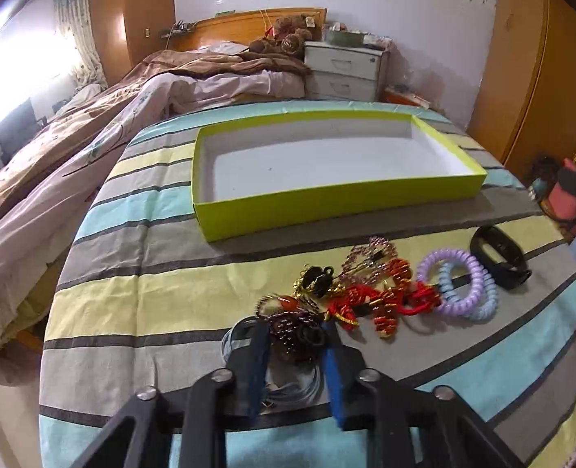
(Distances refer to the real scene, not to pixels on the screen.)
### How far is pixel (x=408, y=108) from pixel (x=455, y=214)? Tell me briefly.
The distance is about 310 mm.

### How far is pixel (x=223, y=52) from pixel (x=386, y=236)? Tell me briefly.
The distance is about 1714 mm.

### How far is pixel (x=112, y=336) from pixel (x=87, y=316)? Tell me briefly.
The distance is about 30 mm.

